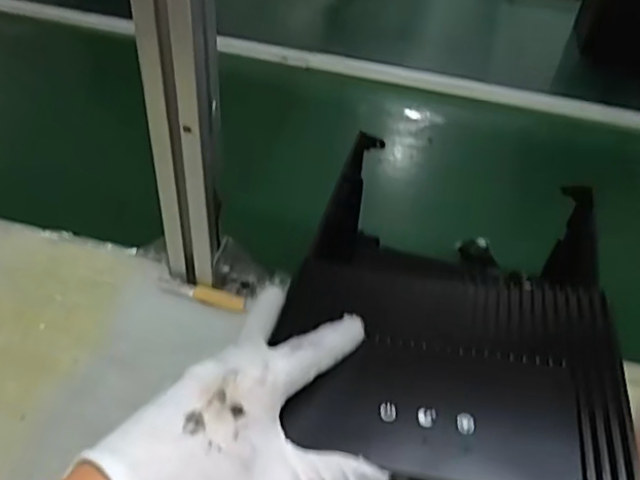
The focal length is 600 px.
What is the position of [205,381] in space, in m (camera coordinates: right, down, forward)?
(-0.053, 0.065, 0.277)

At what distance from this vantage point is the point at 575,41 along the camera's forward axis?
1015mm

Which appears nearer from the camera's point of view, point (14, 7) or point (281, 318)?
point (281, 318)

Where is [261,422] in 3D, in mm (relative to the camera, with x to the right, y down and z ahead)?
(-26, 82, 271)

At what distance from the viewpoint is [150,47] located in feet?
1.27

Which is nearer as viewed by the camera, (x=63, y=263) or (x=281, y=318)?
(x=281, y=318)

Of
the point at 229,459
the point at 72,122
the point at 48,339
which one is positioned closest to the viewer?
the point at 229,459

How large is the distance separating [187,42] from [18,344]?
0.953ft

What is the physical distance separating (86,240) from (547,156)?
0.61 meters

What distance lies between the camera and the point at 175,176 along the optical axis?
461 mm

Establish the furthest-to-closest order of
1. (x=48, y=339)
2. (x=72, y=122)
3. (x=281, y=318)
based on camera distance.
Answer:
1. (x=72, y=122)
2. (x=48, y=339)
3. (x=281, y=318)

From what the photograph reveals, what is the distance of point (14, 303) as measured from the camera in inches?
20.82

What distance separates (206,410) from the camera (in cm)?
26.5

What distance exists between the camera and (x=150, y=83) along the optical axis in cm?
40.6

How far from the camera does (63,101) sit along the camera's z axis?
1.41m

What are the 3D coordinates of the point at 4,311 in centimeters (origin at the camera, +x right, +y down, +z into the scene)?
(-27.3, 6.2, 52.3)

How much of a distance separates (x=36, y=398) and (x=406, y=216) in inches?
20.92

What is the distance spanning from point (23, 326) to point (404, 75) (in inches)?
25.47

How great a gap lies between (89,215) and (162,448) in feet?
4.47

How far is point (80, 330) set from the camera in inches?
20.08

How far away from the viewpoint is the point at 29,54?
1323 millimetres

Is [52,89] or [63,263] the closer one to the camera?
[63,263]

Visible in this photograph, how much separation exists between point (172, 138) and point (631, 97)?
0.85 metres
